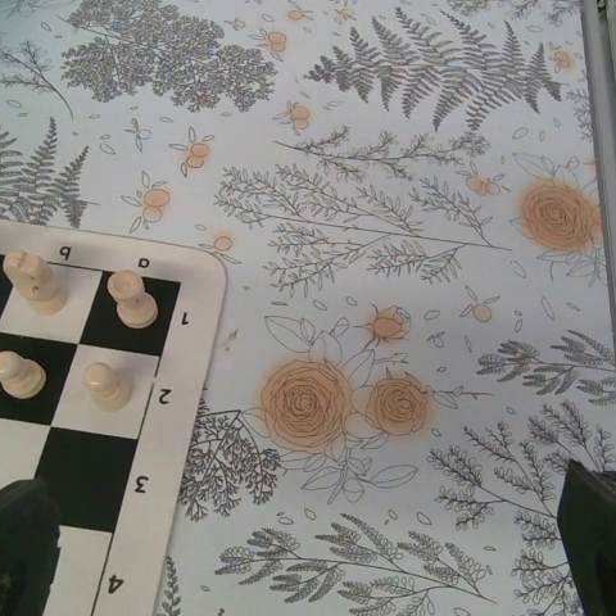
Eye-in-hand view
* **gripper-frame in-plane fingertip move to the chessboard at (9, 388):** left by 129 mm, down by 53 mm
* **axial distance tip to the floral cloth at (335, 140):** 245 mm
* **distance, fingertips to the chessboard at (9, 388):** 181 mm
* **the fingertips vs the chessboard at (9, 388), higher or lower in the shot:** lower
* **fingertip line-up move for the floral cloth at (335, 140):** right by 6 mm, up by 27 mm
